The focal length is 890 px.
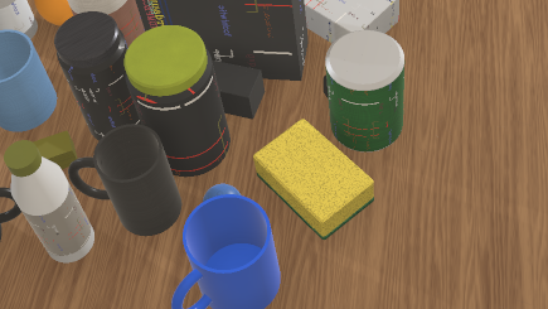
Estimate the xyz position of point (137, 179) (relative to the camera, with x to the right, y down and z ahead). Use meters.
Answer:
(-0.123, 0.023, 0.799)

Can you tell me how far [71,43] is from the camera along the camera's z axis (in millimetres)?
839

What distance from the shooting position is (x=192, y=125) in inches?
33.07

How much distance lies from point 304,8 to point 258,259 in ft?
1.04

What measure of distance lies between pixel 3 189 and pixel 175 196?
0.549ft

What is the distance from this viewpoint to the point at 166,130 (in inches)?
33.12

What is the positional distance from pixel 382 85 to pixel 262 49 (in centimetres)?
16.5

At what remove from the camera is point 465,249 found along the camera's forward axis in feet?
2.76

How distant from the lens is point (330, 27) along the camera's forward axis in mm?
972

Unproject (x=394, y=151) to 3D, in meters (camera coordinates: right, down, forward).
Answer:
(0.122, -0.003, 0.908)

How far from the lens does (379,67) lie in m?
0.83

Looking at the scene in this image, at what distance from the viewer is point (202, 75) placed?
81.0 centimetres

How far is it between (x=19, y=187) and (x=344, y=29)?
38.7 cm

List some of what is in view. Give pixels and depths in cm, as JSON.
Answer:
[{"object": "mug", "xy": [137, 197], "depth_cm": 82.1}, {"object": "jar", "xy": [96, 71], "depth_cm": 84.1}]

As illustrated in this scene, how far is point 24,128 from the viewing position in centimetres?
96.6
